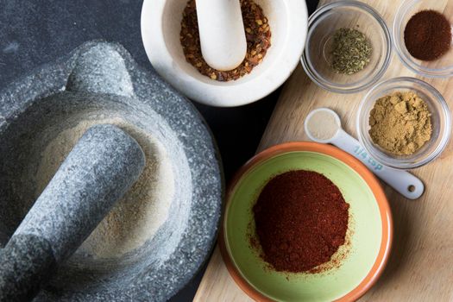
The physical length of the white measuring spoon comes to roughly 10 cm.
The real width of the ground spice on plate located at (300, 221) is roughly 7 cm.
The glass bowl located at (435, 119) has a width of 7 cm.
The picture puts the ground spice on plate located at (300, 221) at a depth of 65 cm.
